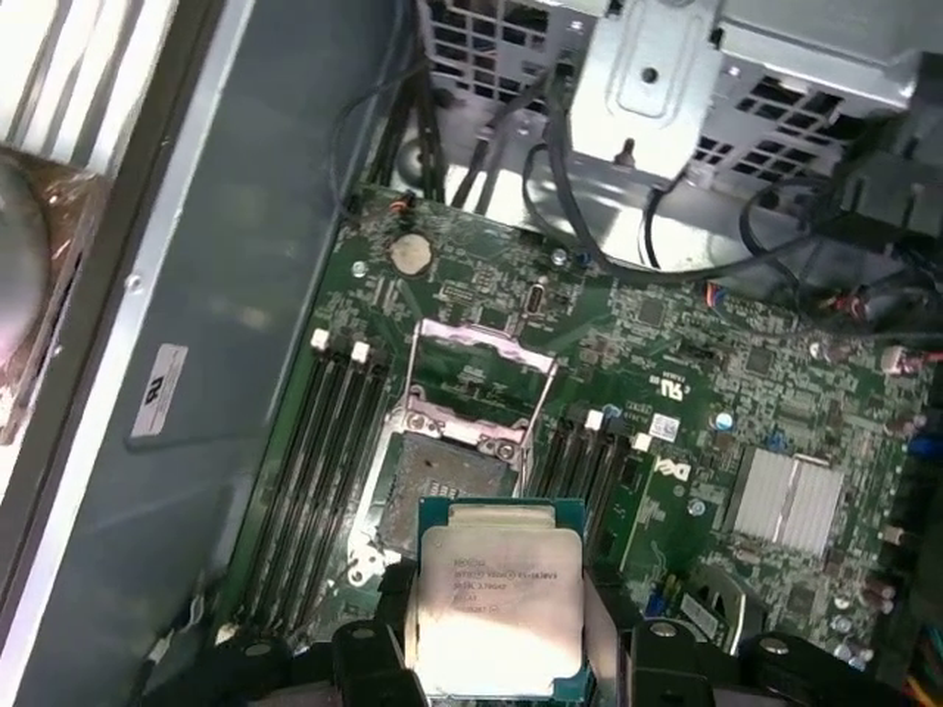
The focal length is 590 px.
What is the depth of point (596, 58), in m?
0.215
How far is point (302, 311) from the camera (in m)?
0.288
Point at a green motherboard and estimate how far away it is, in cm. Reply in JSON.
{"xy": [669, 411], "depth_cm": 28.8}
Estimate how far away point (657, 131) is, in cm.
21.3
